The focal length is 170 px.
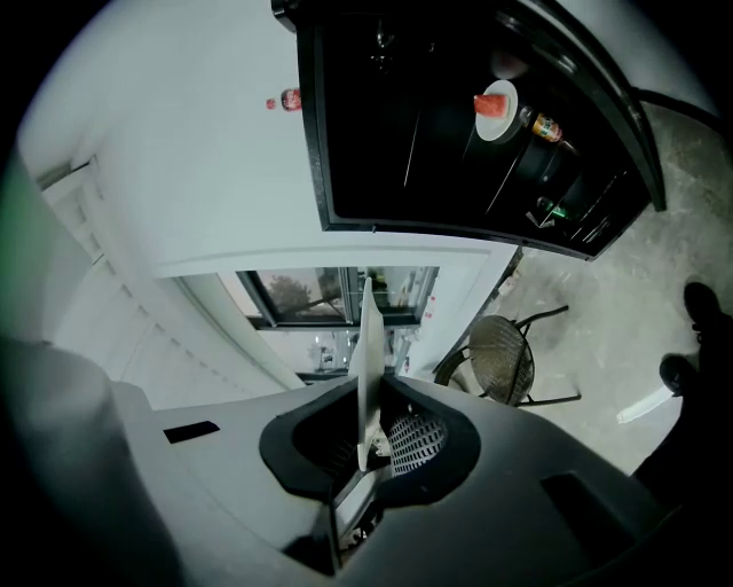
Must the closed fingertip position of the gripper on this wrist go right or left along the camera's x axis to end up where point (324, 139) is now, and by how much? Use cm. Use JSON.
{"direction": "left", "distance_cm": 6.4}

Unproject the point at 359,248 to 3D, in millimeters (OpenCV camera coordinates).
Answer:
(-71, -191, 753)

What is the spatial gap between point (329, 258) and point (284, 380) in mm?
2718

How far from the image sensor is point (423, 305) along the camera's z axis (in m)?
1.51

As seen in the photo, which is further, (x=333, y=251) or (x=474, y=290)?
(x=474, y=290)

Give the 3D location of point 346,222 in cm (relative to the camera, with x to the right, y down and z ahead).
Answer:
(-5.6, -13.4, 32.4)

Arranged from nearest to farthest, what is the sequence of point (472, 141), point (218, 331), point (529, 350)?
point (472, 141) → point (529, 350) → point (218, 331)

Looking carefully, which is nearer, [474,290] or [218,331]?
[474,290]

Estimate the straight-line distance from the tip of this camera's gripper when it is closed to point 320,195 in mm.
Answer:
289

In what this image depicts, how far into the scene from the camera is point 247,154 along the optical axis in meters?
0.44

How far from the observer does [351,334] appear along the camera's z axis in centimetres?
187.1

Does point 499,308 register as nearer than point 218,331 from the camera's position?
Yes

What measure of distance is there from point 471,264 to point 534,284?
0.40 meters

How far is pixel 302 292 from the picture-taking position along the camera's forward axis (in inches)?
54.82

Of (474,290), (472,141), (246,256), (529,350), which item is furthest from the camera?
(474,290)

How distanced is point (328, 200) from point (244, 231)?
0.63 meters

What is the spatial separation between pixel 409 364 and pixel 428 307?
38.79 inches

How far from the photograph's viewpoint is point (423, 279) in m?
1.44

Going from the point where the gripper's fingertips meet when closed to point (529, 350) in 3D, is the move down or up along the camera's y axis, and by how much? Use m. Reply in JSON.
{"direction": "down", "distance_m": 0.155}

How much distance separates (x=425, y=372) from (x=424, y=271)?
1.20 metres

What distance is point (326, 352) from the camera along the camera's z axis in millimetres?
2132

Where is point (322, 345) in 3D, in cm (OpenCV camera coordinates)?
(-63.5, 65.5, 198.8)

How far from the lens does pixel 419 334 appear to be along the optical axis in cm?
165.5

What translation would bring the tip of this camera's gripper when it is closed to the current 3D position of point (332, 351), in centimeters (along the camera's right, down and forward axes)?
(-53.8, 71.8, 201.7)

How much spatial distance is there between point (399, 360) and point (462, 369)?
1.07 m

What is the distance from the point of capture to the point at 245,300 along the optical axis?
1341mm

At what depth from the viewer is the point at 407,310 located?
1.70 metres
